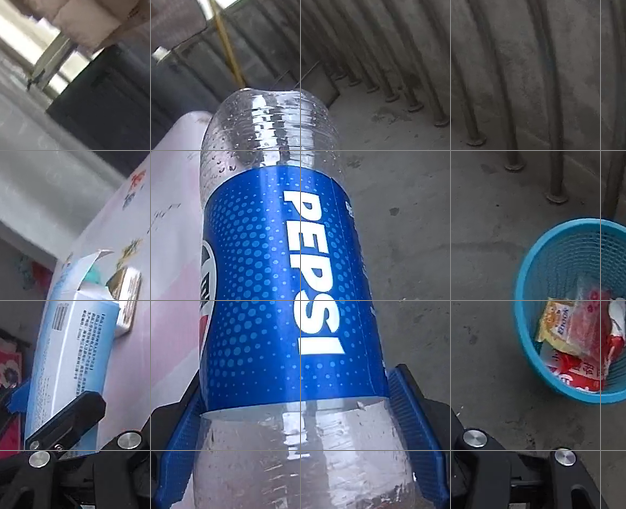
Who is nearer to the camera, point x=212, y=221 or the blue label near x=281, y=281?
the blue label near x=281, y=281

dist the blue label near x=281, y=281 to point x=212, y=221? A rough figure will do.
approx. 4 centimeters

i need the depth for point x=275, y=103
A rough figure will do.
approx. 13 centimeters

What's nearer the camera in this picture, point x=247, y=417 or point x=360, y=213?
point x=247, y=417

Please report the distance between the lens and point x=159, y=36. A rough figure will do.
approx. 109 centimeters

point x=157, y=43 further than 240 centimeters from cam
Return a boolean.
false

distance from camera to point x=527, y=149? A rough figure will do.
approx. 72 centimeters

